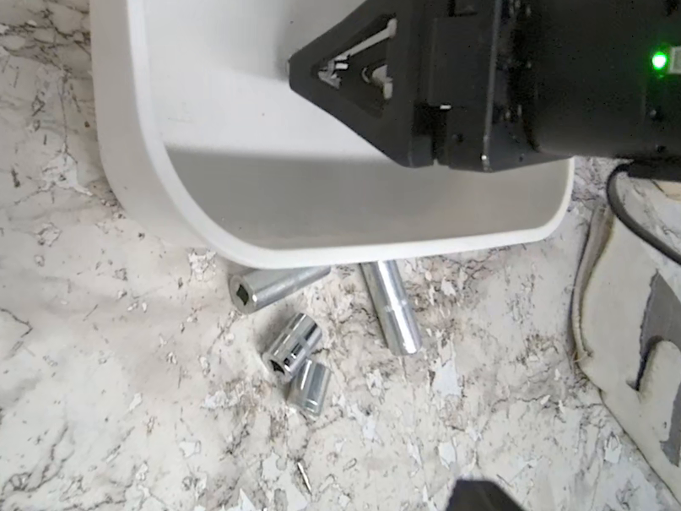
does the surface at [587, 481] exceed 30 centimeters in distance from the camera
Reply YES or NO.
YES
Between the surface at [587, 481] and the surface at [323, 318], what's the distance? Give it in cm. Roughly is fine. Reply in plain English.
The direct distance between the surface at [587, 481] and the surface at [323, 318] works out to 26 centimeters.
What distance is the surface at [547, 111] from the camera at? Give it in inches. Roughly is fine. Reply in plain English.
The surface at [547, 111] has a depth from the camera of 7 inches.
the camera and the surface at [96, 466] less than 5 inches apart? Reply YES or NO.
NO
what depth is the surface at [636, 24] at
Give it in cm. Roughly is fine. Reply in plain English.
Along the camera's viewing axis, the surface at [636, 24] is 17 centimeters out.
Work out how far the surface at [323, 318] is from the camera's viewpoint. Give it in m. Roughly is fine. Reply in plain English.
The surface at [323, 318] sits 0.29 meters from the camera.
